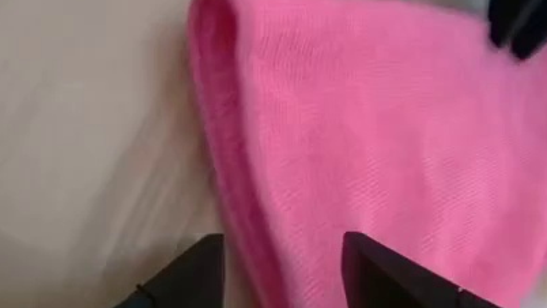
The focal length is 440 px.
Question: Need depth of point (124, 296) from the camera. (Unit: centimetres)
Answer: Around 9.4 cm.

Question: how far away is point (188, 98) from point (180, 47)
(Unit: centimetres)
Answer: Around 1.4 cm.

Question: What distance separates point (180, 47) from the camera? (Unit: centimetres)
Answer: Around 11.5 cm.

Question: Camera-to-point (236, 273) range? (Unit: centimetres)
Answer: Around 11.6 cm.

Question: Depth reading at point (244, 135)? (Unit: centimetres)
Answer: Around 11.5 cm.

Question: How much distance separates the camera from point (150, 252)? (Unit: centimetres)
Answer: Around 10.0 cm.

